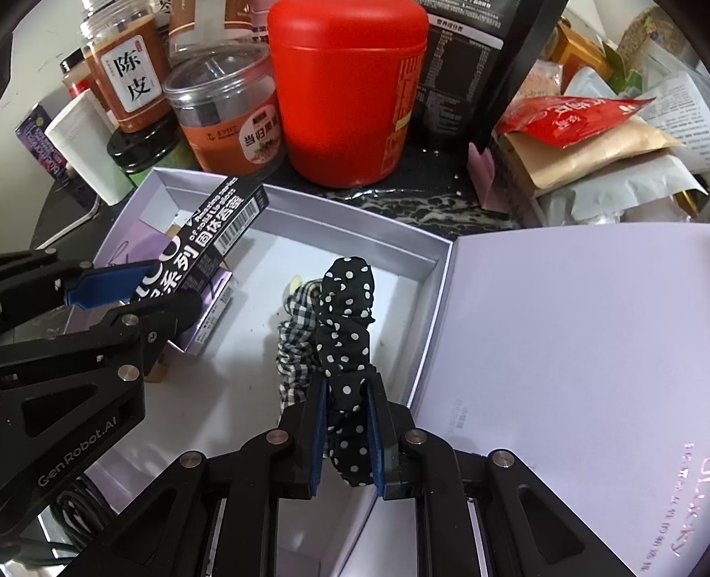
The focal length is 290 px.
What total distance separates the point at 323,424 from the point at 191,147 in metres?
0.248

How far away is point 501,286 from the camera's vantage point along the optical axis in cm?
11.6

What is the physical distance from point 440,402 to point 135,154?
268 millimetres

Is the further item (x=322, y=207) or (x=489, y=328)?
(x=322, y=207)

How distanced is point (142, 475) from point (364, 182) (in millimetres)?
292

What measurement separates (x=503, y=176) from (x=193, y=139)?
25.2 cm

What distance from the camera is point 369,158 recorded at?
0.199 meters

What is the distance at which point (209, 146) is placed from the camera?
177 millimetres

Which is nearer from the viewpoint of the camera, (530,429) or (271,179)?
(530,429)

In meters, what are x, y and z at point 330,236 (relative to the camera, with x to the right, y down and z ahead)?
(-0.016, -0.034, 0.186)

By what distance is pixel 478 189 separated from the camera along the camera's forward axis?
0.231 m

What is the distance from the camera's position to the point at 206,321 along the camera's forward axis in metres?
0.136

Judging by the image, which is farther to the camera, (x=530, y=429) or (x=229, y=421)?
(x=229, y=421)

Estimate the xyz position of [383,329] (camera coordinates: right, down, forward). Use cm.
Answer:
(1.9, 2.7, 18.7)

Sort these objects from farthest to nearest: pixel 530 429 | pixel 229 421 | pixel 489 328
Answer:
pixel 229 421, pixel 489 328, pixel 530 429

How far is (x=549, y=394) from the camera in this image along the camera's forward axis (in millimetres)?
79

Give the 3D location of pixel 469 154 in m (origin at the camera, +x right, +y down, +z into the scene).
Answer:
(0.104, -0.123, 0.226)

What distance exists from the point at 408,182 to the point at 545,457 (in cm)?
22.6

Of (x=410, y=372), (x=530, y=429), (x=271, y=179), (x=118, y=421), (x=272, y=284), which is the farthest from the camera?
(x=271, y=179)

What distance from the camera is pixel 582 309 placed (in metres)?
0.084

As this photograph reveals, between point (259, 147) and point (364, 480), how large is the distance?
229mm

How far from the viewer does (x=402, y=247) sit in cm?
17.0

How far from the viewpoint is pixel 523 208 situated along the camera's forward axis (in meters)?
0.203
